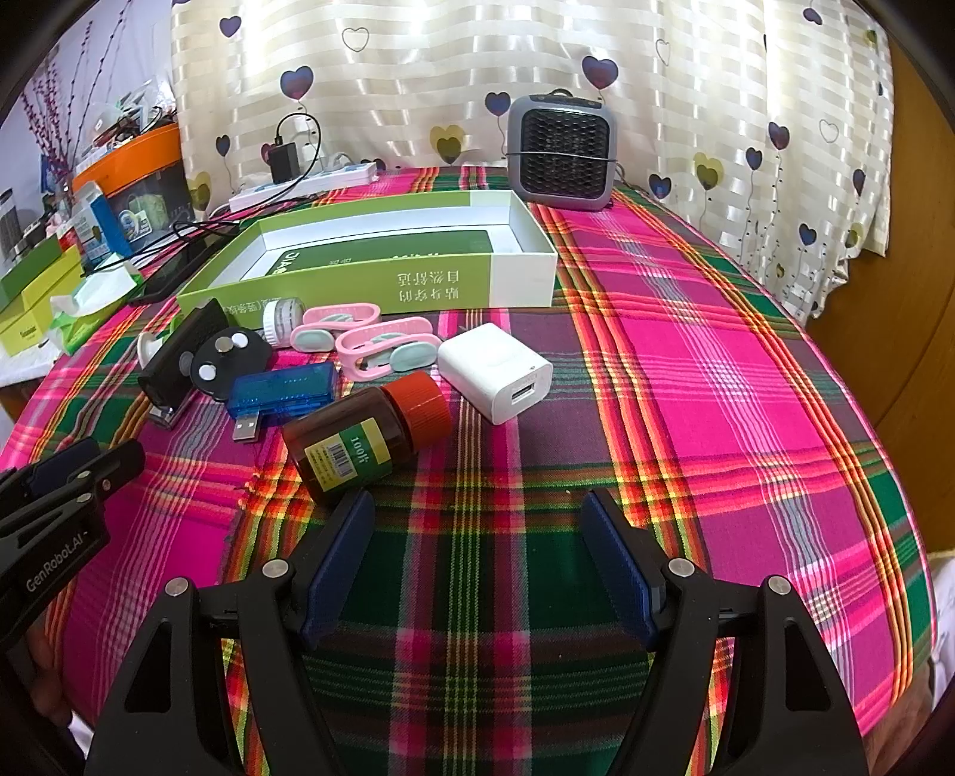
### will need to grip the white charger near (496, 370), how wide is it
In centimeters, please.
4.4 cm.

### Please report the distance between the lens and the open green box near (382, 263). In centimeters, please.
17.8 cm.

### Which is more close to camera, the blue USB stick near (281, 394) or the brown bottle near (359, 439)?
The brown bottle.

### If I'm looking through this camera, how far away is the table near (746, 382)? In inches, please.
6.5 in.

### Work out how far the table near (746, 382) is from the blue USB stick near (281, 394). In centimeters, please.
23.8 cm.

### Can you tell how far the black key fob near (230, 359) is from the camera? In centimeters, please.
15.8 cm.

